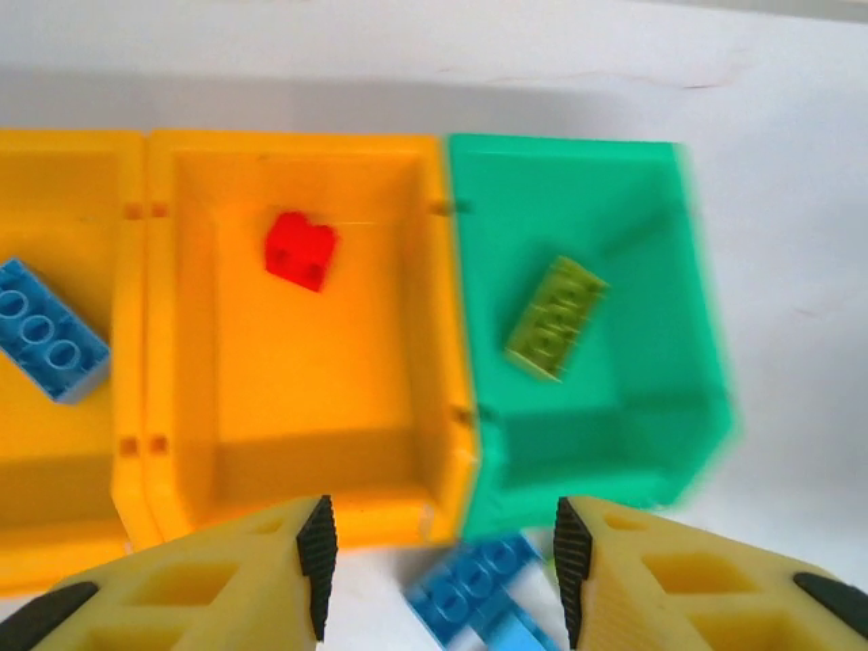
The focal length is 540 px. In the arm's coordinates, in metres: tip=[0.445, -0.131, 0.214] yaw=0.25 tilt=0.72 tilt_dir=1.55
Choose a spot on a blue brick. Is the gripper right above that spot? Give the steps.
Blue brick: at (46, 331)
Going straight down, the gripper lands at: (360, 481)
Offset right in the picture ≈ -0.143 m
Offset up in the picture ≈ 0.066 m
Picture right, in the arm's axes = (cos(yaw), sin(yaw)) = (cos(0.25), sin(0.25)) = (0.969, 0.247)
Picture up, in the arm's axes = (-sin(yaw), cos(yaw)) = (-0.247, 0.969)
Move = offset right × picture right + offset up × picture up = -0.143 × (0.969, 0.247) + 0.066 × (-0.247, 0.969) = (-0.155, 0.029) m
New position = tip + move = (0.445, -0.131) + (-0.155, 0.029) = (0.290, -0.102) m
Length of the move = √((-0.155)² + 0.029²) = 0.158 m
Lined up (within 0.02 m)? 0.158 ≥ 0.02, so no
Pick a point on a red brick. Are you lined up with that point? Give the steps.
Red brick: at (301, 250)
Going straight down, the gripper lands at: (360, 481)
Offset right in the picture ≈ -0.033 m
Offset up in the picture ≈ 0.109 m
Picture right, in the arm's axes = (cos(yaw), sin(yaw)) = (cos(0.25), sin(0.25)) = (0.969, 0.247)
Picture up, in the arm's axes = (-sin(yaw), cos(yaw)) = (-0.247, 0.969)
Move = offset right × picture right + offset up × picture up = -0.033 × (0.969, 0.247) + 0.109 × (-0.247, 0.969) = (-0.059, 0.097) m
New position = tip + move = (0.445, -0.131) + (-0.059, 0.097) = (0.386, -0.034) m
Length of the move = √((-0.059)² + 0.097²) = 0.114 m
Lined up (within 0.02 m)? 0.114 ≥ 0.02, so no
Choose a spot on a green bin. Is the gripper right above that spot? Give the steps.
Green bin: at (610, 449)
Going straight down, the gripper lands at: (360, 481)
Offset right in the picture ≈ 0.141 m
Offset up in the picture ≈ 0.015 m
Picture right, in the arm's axes = (cos(yaw), sin(yaw)) = (cos(0.25), sin(0.25)) = (0.969, 0.247)
Picture up, in the arm's axes = (-sin(yaw), cos(yaw)) = (-0.247, 0.969)
Move = offset right × picture right + offset up × picture up = 0.141 × (0.969, 0.247) + 0.015 × (-0.247, 0.969) = (0.133, 0.049) m
New position = tip + move = (0.445, -0.131) + (0.133, 0.049) = (0.578, -0.082) m
Length of the move = √(0.133² + 0.049²) = 0.142 m
Lined up (within 0.02 m)? 0.142 ≥ 0.02, so no
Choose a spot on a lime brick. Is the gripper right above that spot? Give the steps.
Lime brick: at (558, 318)
Going straight down, the gripper lands at: (360, 481)
Offset right in the picture ≈ 0.103 m
Offset up in the picture ≈ 0.084 m
Picture right, in the arm's axes = (cos(yaw), sin(yaw)) = (cos(0.25), sin(0.25)) = (0.969, 0.247)
Picture up, in the arm's axes = (-sin(yaw), cos(yaw)) = (-0.247, 0.969)
Move = offset right × picture right + offset up × picture up = 0.103 × (0.969, 0.247) + 0.084 × (-0.247, 0.969) = (0.079, 0.107) m
New position = tip + move = (0.445, -0.131) + (0.079, 0.107) = (0.524, -0.024) m
Length of the move = √(0.079² + 0.107²) = 0.133 m
Lined up (within 0.02 m)? 0.133 ≥ 0.02, so no
